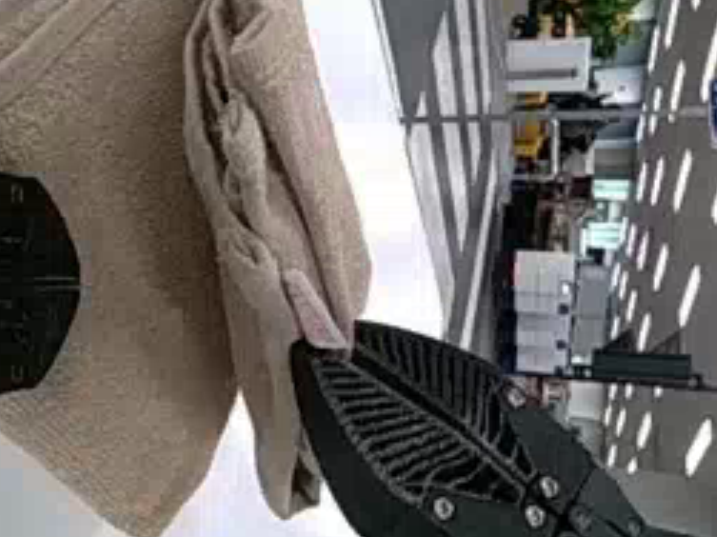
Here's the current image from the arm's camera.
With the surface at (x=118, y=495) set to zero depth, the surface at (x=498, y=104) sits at 686 centimetres.
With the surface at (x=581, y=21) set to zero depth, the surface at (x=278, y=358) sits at -893 centimetres.
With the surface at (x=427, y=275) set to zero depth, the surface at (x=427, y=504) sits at -64 centimetres.
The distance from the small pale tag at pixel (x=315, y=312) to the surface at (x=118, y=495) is 11 centimetres.
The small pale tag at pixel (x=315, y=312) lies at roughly 17 centimetres from the camera.
